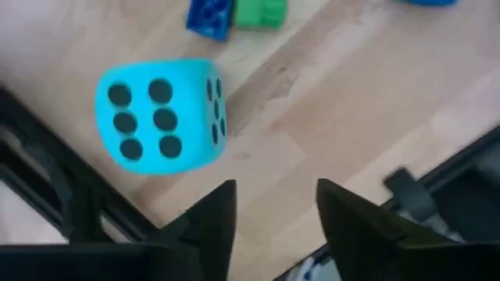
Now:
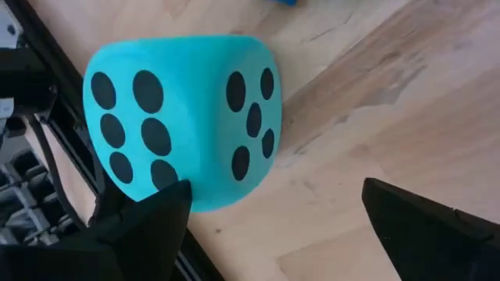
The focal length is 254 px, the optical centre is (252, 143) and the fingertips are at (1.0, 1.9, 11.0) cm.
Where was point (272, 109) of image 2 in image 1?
[221, 104]
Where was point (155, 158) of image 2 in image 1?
[164, 134]
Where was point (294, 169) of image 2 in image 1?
[235, 147]
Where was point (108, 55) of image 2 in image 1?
[122, 69]
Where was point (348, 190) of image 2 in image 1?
[272, 153]
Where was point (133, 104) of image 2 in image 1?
[146, 101]
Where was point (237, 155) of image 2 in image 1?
[213, 129]
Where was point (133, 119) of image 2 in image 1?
[145, 111]
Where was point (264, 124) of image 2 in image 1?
[220, 113]
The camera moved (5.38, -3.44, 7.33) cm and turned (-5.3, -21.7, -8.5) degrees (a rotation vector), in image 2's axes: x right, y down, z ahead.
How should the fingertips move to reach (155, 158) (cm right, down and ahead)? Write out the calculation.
Match in image 1: (164, 134)
Lens distortion: small
With the camera's turn undone = (164, 134) rotated by (5.3, 21.7, 8.5) degrees = (267, 106)
Disparity in x = 267 - 155 = 112 px
Pixels from centre = 267 - 252 = 15 px
Depth = (focal length × move right - pixels from centre × move ahead) / disparity = (254 × 5.38 - 15 × 7.33) / 112 = (1366.52 - 109.95) / 112 = 1256.57 / 112 = 11.2 cm
Right of the camera = (x - centre x) × depth / focal length = (155 - 252) × 11.2 / 254 = -4.3 cm
Down from the camera = (y - centre y) × depth / focal length = (158 - 143) × 11.2 / 254 = 0.7 cm
Offset = (right, down, depth) - fingertips = (-4.3, 0.7, 11.2) - (1.0, 1.9, 11.0) = (-5.3, -1.2, 0.2) cm
If I closed now, would that point be between the fingertips? no
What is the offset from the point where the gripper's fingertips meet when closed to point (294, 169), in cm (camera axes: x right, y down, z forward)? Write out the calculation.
Match in image 1: (235, 147)
Lens distortion: small
With the camera's turn undone = (235, 147) rotated by (5.3, 21.7, 8.5) degrees = (335, 128)
Disparity in x = 335 - 294 = 41 px
Pixels from centre = 335 - 252 = 83 px
Depth = (focal length × move right - pixels from centre × move ahead) / disparity = (254 × 5.38 - 83 × 7.33) / 41 = (1366.52 - 608.39) / 41 = 758.13 / 41 = 18.5 cm
Right of the camera = (x - centre x) × depth / focal length = (294 - 252) × 18.5 / 254 = 3.1 cm
Down from the camera = (y - centre y) × depth / focal length = (169 - 143) × 18.5 / 254 = 1.9 cm
Offset = (right, down, depth) - fingertips = (3.1, 1.9, 18.5) - (1.0, 1.9, 11.0) = (2.1, 0.0, 7.5) cm
If I closed now, would that point be between the fingertips? no
